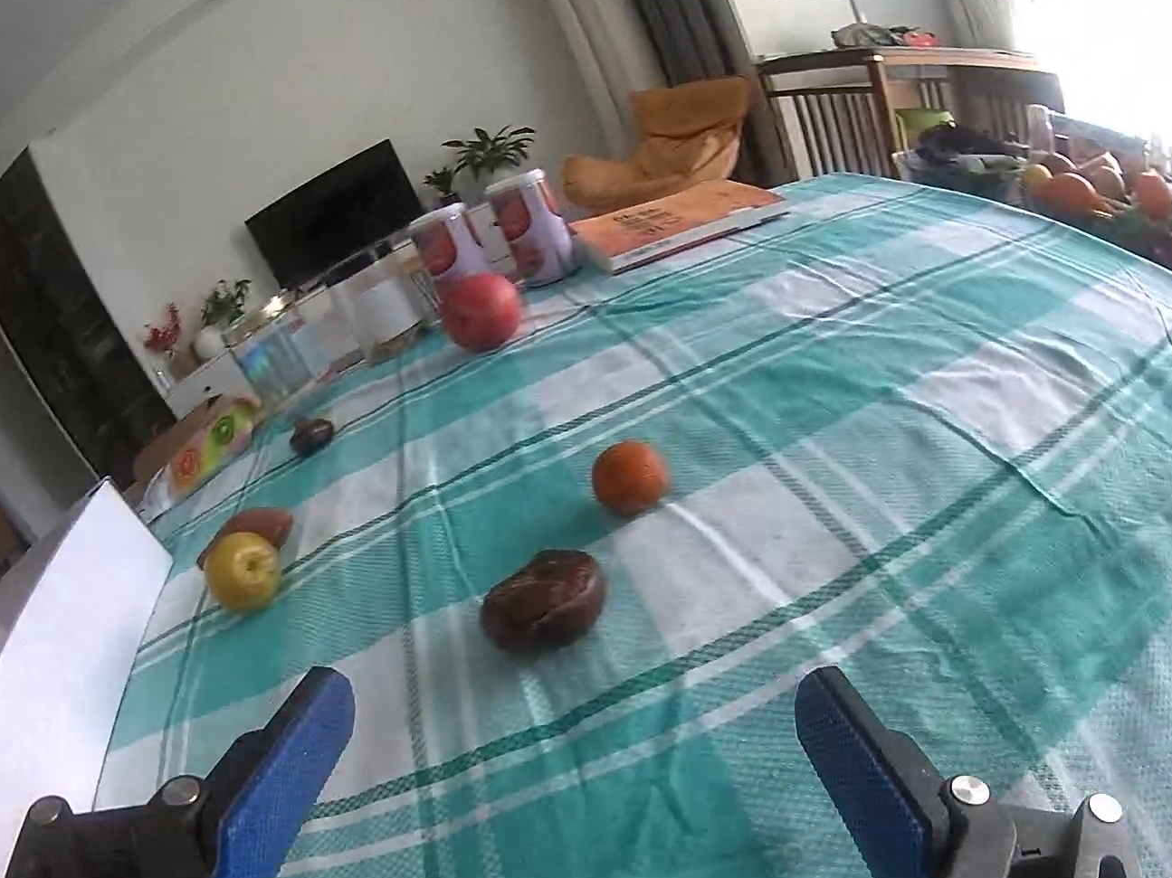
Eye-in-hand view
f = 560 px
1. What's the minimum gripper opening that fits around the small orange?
1.3 inches
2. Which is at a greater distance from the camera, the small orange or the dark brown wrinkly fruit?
the small orange
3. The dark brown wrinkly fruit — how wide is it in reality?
1.8 inches
